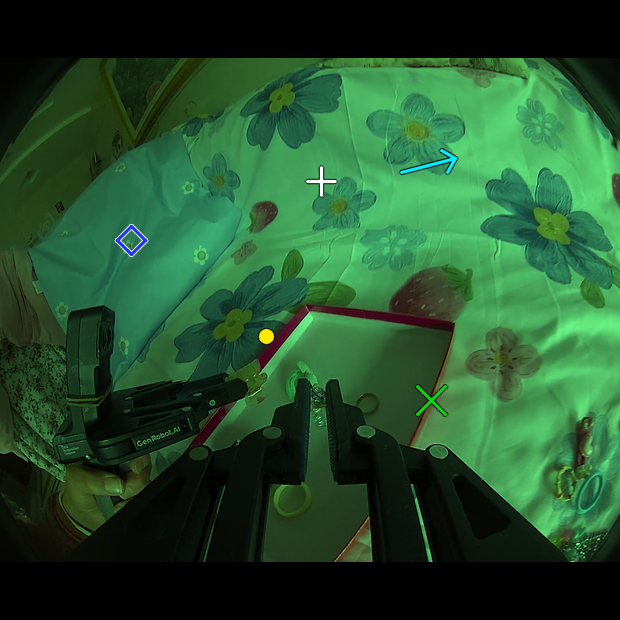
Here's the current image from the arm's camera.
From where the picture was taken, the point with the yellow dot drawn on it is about 13.7 inches away.
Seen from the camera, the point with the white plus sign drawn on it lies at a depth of 18.0 inches.
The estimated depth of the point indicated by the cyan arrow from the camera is 11.5 inches.
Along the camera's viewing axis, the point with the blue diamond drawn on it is 22.3 inches out.
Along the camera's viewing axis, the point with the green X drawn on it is 6.7 inches out.
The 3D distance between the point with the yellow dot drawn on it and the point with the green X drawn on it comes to 9.8 inches.
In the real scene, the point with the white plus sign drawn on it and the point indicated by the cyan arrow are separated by 11.3 inches, point to point.
